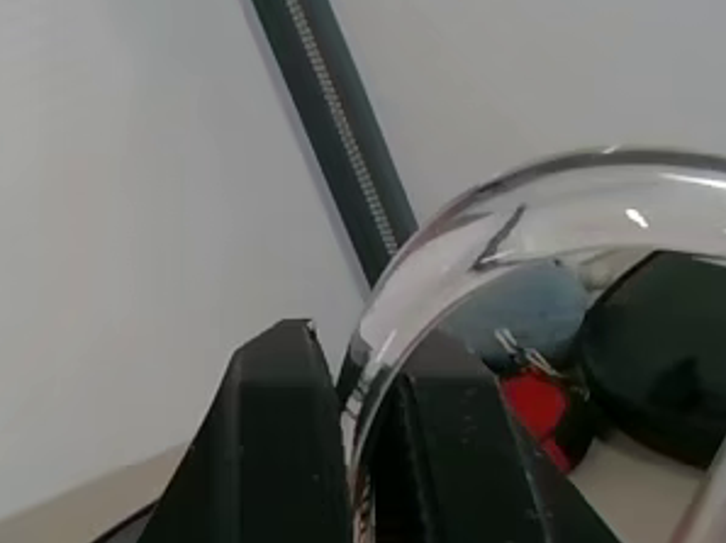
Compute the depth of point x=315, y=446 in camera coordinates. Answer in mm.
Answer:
The depth is 70 mm.
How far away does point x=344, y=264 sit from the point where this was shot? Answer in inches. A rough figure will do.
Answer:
Somewhere near 33 in.
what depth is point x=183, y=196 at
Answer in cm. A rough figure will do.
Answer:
Depth: 79 cm.
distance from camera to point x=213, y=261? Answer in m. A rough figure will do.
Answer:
Estimated at 0.81 m.
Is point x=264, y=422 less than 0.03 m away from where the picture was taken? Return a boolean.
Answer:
false
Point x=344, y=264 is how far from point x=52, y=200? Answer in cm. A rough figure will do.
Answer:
25 cm
